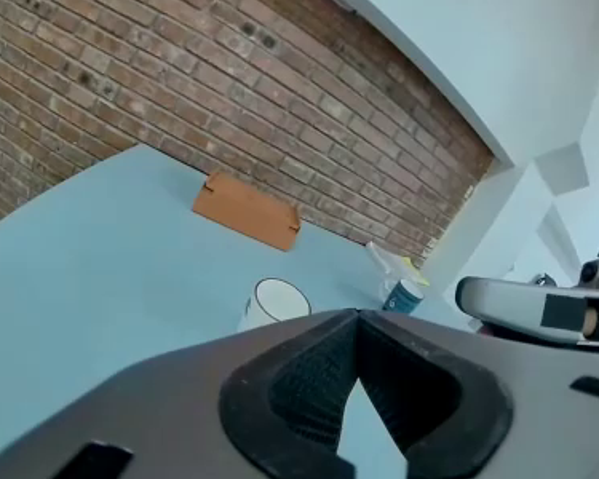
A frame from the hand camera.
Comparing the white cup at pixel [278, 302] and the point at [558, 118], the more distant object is the point at [558, 118].
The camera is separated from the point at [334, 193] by thirty-two inches.
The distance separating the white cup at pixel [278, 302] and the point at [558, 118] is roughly fifty inches.
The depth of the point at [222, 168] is twenty-eight inches.
